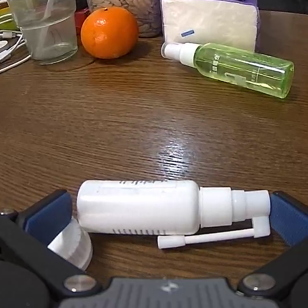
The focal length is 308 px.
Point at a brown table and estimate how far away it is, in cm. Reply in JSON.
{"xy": [131, 127], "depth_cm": 23.2}
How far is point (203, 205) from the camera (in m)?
0.134
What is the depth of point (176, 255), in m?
0.144
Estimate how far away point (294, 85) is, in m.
0.263
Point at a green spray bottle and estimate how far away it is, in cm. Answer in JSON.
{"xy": [238, 69], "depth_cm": 25.3}
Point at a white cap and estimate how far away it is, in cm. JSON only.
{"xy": [72, 248], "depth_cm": 12.5}
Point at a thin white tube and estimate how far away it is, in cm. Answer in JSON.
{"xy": [205, 239], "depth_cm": 13.8}
